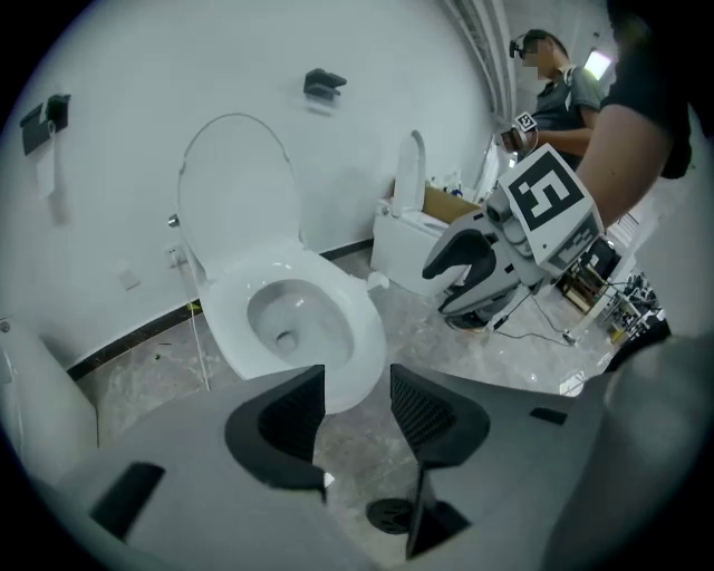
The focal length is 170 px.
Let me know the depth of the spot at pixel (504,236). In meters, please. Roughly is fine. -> 0.14 m
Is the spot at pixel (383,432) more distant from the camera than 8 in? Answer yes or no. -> yes
